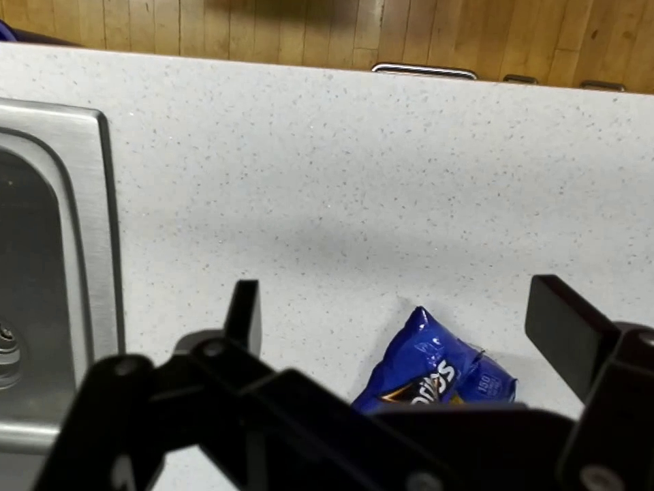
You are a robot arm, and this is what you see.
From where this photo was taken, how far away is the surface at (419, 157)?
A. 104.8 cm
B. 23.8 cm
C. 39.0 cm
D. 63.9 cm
C
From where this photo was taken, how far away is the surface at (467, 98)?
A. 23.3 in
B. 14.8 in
B
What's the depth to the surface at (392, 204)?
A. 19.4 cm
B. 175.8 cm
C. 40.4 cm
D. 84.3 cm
C
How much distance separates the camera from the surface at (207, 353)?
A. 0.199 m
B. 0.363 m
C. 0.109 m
C
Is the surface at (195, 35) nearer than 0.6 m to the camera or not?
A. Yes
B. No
B
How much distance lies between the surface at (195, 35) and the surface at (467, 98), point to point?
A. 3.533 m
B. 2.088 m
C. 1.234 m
C
